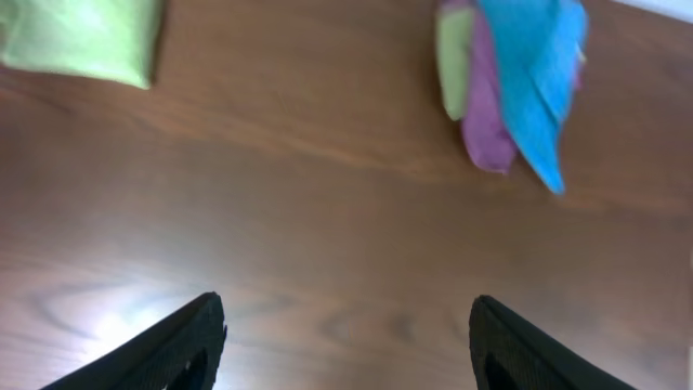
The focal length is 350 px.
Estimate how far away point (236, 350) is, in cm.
42.3
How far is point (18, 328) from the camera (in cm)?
38.7
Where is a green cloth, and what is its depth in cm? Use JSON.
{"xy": [456, 20], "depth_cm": 45.6}
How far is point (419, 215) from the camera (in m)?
0.48
